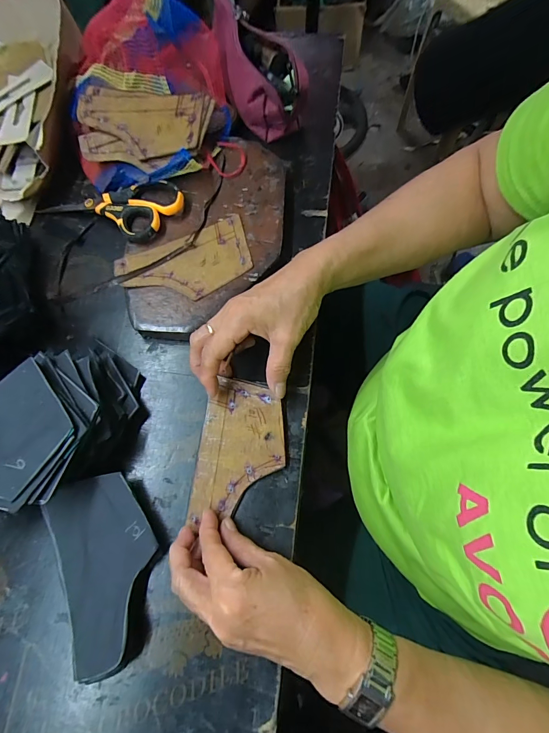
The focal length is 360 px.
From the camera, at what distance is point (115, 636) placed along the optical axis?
0.866 ft

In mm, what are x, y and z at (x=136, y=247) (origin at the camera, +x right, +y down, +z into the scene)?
(-159, -134, 405)

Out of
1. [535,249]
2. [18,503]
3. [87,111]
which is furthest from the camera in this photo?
[87,111]

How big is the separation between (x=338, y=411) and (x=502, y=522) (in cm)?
74.0

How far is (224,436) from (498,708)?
270 mm

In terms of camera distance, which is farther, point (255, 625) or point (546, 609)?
point (255, 625)

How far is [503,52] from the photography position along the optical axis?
34.85 inches

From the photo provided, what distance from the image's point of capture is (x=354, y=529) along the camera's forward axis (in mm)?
428

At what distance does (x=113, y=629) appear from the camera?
0.872 feet

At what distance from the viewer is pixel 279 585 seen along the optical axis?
0.24m

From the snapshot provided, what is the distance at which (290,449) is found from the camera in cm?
34.0

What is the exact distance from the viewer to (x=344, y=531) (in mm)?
428

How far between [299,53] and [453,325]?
0.50 m

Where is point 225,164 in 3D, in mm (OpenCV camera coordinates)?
(-62, -243, 443)

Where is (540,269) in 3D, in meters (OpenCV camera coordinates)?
(0.145, -0.053, 0.211)

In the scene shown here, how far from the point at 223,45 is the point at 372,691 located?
66.9 centimetres

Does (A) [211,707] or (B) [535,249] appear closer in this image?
(B) [535,249]

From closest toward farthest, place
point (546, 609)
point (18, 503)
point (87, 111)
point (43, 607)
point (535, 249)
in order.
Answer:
point (546, 609), point (535, 249), point (18, 503), point (43, 607), point (87, 111)

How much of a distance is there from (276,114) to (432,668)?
556mm

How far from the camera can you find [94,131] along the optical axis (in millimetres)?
418

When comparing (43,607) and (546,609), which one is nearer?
(546,609)

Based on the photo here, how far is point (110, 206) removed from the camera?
423mm

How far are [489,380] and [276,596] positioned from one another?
0.640 ft
